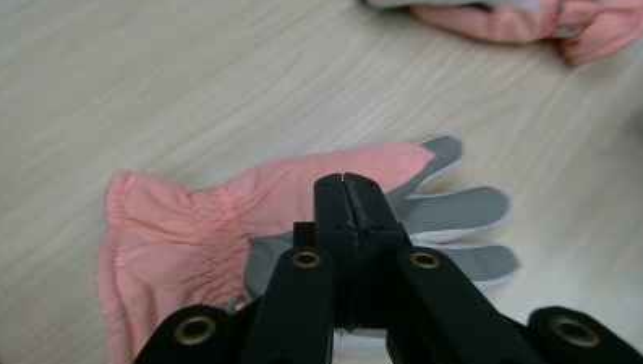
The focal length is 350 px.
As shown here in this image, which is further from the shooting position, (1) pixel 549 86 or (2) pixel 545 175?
(1) pixel 549 86

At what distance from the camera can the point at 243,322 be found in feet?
0.205

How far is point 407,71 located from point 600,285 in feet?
0.605

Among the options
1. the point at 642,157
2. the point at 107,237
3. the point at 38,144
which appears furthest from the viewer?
the point at 642,157

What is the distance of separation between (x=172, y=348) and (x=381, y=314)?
0.047m

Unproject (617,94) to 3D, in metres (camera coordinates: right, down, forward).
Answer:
(0.225, -0.066, 0.270)

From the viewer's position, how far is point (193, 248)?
7.59 inches

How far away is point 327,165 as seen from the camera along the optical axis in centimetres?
21.3

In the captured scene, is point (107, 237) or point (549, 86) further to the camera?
point (549, 86)

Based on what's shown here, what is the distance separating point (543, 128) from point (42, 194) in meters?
0.336

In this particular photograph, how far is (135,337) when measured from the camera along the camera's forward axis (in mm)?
172

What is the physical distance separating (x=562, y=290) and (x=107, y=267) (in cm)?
25.6

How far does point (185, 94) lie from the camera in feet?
0.805

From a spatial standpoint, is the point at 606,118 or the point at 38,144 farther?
the point at 606,118

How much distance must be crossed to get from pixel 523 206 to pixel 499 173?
0.083 ft

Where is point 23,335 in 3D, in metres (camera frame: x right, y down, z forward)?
(-0.158, 0.081, 0.181)

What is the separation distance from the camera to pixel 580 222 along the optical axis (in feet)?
0.742

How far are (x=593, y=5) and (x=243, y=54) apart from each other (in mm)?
250

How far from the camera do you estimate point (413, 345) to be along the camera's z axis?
6.8 cm

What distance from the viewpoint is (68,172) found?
8.55 inches

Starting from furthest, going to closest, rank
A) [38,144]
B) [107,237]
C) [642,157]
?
[642,157] > [38,144] > [107,237]

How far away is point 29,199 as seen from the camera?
0.685 feet

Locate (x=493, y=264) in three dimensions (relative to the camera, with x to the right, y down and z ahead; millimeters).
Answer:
(89, 43, 183)
